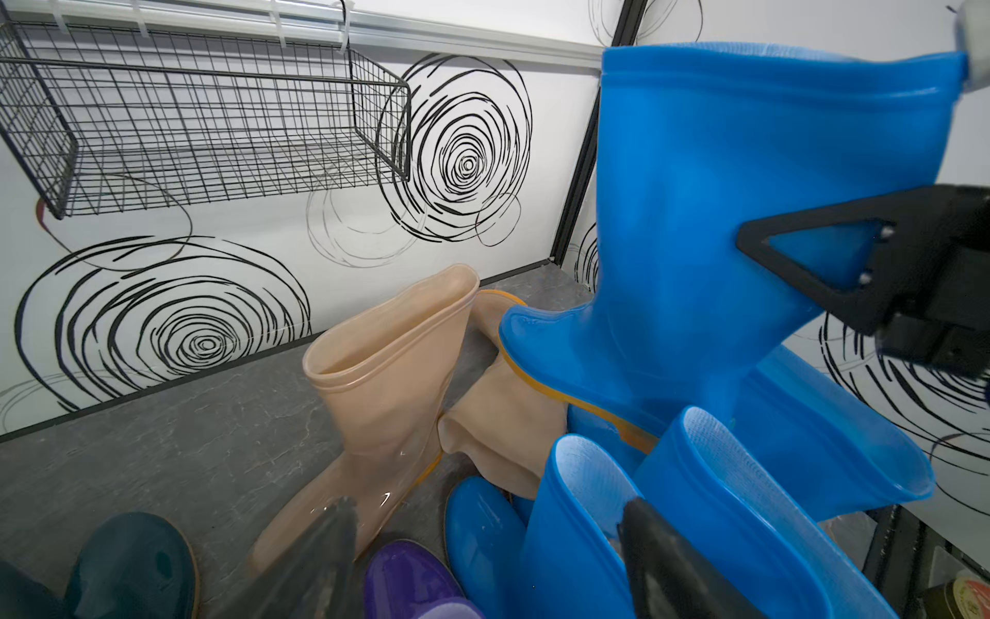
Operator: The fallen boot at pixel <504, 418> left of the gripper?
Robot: No
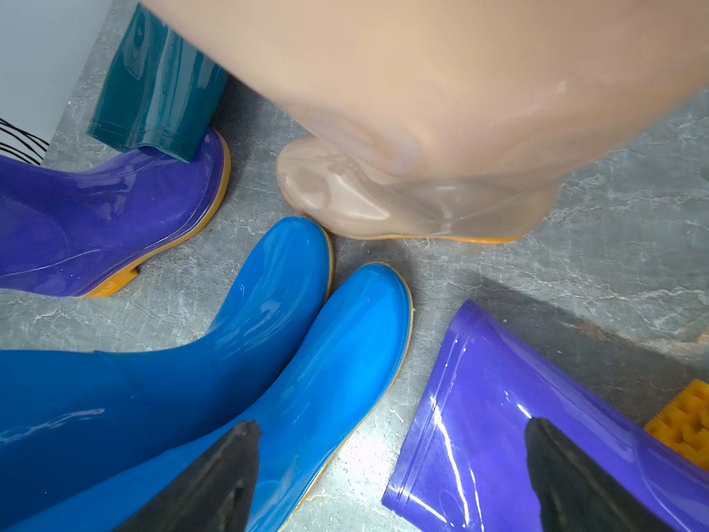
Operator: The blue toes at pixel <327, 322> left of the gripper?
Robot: Yes
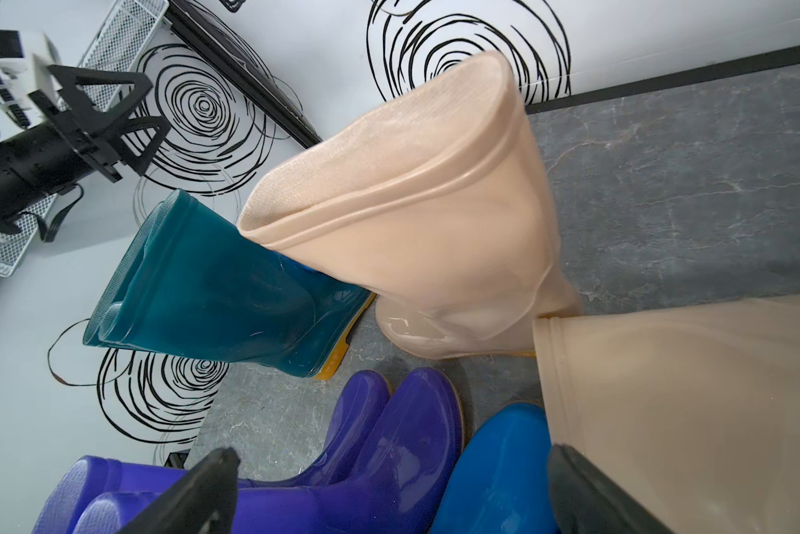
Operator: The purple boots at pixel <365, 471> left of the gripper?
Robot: Yes
